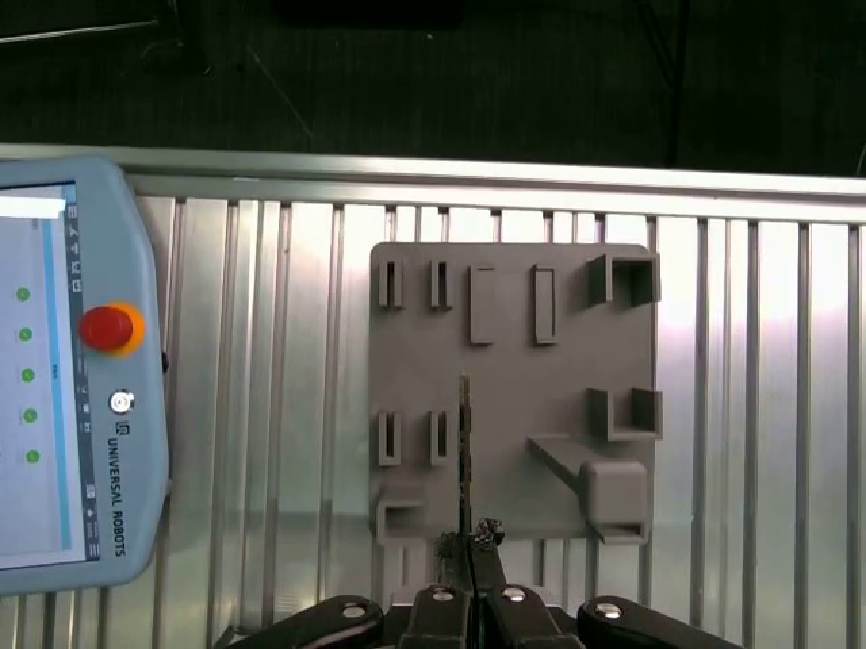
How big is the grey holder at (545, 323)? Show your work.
Real size ~ 21.5 cm
Opposite edges: (515, 536), (517, 243)
Size in the image = sqrt((517 - 515)**2 + (536 - 243)**2) = 293 px
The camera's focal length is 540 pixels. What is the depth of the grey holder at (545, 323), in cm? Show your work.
Depth = focal length * real size / size in the image = 540 * 21.5 / 293 = 39.6 cm
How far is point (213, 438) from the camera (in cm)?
39.2
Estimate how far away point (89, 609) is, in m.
0.39
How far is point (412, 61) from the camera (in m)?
1.23
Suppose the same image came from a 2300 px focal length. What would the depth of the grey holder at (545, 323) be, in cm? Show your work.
Depth = focal length * real size / size in the image = 2300 * 21.5 / 293 = 168.8 cm
